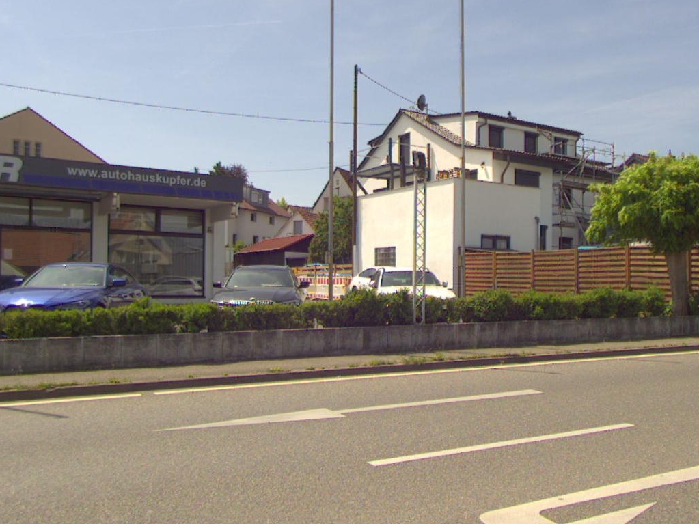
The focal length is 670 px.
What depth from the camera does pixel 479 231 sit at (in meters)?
27.5

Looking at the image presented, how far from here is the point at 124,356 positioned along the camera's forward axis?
31.6ft

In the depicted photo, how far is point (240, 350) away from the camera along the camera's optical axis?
10543 millimetres

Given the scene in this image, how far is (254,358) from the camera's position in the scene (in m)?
9.90

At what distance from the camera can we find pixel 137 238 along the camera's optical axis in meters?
25.7

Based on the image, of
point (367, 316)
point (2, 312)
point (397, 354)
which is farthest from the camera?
point (367, 316)

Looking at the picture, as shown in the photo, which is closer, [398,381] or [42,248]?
[398,381]

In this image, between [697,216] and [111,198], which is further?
[111,198]

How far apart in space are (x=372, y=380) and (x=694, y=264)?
43.3ft

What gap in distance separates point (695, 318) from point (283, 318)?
34.4ft

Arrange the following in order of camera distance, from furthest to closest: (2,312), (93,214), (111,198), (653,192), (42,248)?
(42,248) → (93,214) → (111,198) → (653,192) → (2,312)

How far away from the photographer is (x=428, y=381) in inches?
348

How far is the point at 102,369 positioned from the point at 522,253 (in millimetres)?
17553

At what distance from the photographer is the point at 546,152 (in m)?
32.2

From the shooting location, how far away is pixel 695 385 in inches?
348

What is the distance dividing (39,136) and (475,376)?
49.6 metres

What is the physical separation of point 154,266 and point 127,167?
292 inches

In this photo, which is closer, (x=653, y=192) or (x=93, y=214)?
(x=653, y=192)

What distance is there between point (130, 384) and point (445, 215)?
19.9 metres

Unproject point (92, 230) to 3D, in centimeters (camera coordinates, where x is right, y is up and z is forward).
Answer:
(-803, 94, 2102)

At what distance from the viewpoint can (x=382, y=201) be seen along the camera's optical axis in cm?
3046

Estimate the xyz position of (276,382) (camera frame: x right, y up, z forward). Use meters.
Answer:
(-0.95, -1.51, 8.72)

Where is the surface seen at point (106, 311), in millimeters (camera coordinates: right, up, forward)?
(-3525, -685, 9762)
